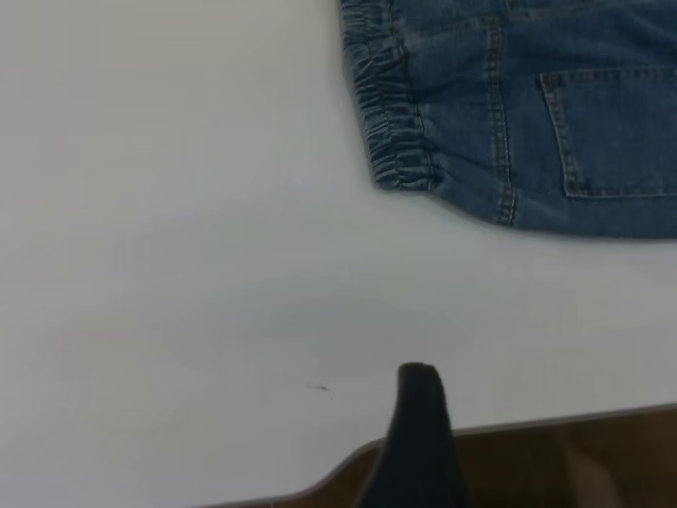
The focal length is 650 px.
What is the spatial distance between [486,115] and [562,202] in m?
0.085

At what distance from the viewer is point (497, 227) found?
457mm

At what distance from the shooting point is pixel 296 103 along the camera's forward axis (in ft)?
1.661

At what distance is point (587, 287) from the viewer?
1.431 feet

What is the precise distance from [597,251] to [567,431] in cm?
13.1

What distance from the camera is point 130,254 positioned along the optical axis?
1.478 feet

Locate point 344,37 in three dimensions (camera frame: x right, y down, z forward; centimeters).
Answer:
(-0.1, -17.2, 50.0)

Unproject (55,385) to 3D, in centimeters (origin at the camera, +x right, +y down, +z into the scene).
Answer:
(-18.2, 7.8, 41.0)

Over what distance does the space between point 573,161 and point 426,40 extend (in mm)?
140

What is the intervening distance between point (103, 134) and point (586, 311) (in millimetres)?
370

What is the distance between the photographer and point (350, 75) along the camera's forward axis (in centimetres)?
51.1

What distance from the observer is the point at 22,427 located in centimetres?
39.8

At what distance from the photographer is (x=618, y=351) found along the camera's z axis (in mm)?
411

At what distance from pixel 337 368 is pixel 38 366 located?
19.0 cm

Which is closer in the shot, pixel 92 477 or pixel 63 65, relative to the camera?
pixel 92 477

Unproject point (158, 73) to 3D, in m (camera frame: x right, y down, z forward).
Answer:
(-0.149, -0.150, 0.519)

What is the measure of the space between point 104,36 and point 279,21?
0.143m

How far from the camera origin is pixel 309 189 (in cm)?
47.5

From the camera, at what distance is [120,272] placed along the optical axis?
44.5 cm
